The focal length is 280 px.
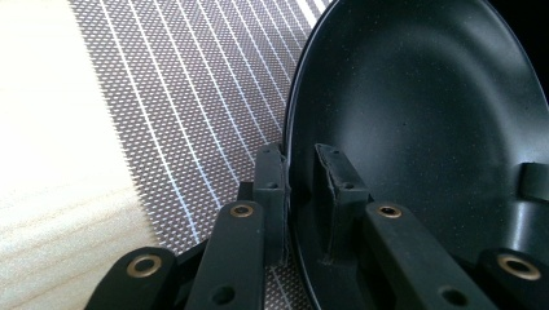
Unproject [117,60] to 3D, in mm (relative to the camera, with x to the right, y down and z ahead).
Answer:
(-67, -41, 119)

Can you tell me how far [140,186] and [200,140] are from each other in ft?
0.11

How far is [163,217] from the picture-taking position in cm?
10.5

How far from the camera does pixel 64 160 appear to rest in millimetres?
95

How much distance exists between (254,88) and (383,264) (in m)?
0.12

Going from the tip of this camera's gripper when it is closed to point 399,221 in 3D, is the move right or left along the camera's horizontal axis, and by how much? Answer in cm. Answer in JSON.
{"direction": "right", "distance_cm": 2.0}

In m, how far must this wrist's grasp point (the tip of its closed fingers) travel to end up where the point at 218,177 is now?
0.04

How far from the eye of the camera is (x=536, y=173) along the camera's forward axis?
182 mm

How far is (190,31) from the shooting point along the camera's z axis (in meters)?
0.15

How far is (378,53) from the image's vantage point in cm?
15.3

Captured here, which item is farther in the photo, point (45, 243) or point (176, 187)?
point (176, 187)

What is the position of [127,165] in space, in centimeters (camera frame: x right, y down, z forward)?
(-5.5, 0.4, 10.5)

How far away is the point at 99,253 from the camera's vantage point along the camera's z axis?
9.0cm

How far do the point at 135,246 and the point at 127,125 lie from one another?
0.152 ft

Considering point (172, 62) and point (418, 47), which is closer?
point (172, 62)

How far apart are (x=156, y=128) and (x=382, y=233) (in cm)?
9.6

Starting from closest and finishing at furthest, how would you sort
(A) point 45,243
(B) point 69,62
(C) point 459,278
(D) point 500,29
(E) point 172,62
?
(C) point 459,278 < (A) point 45,243 < (B) point 69,62 < (E) point 172,62 < (D) point 500,29

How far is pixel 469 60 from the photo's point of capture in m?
0.18

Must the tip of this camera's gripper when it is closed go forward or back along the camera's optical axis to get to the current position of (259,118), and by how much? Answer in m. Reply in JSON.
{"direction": "forward", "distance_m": 0.035}

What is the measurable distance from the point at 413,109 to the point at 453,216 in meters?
0.07

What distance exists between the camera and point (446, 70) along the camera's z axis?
0.573ft

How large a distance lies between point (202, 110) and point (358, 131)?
0.263 feet

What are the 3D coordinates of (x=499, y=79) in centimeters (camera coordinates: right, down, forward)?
(14.8, -5.0, 18.4)

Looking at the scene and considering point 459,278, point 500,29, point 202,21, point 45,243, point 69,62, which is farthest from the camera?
point 500,29

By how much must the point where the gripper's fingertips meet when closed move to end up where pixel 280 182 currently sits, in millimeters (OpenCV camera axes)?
(-8, 0, -33)

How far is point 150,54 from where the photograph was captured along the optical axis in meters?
0.13
